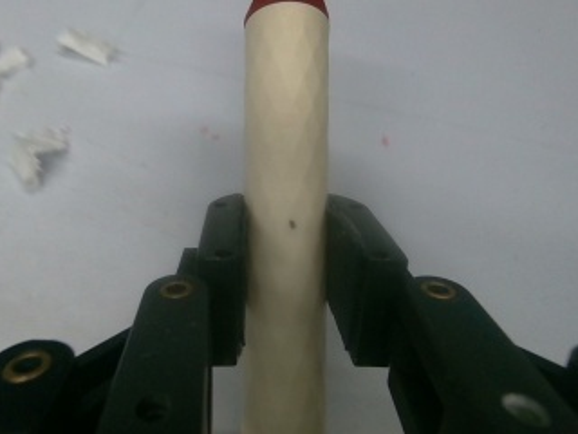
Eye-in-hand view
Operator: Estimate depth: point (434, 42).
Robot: ~7.7 inches.
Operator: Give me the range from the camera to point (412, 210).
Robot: ~6.1 inches.
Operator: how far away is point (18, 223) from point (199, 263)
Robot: ~4.3 inches.
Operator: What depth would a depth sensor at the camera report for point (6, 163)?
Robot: ~6.1 inches.
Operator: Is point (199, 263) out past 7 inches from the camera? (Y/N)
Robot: N.
